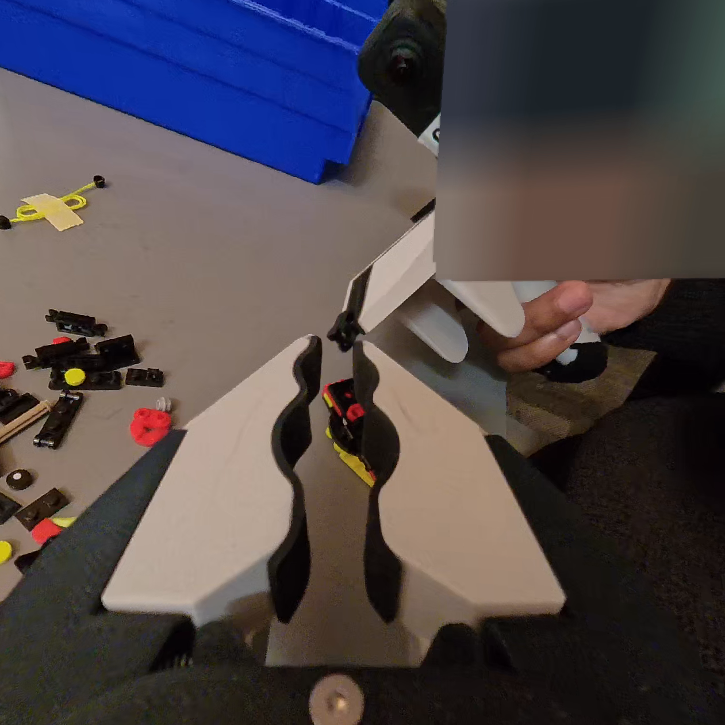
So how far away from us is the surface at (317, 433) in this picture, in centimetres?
about 23.4 centimetres
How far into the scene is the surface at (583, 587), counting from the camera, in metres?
about 0.066 metres
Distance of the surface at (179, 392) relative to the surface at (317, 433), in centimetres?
about 7.1 centimetres
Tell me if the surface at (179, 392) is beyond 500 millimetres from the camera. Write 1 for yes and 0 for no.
0
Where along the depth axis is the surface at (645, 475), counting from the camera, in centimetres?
about 22.4 centimetres
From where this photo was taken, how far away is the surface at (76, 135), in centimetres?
about 33.0 centimetres
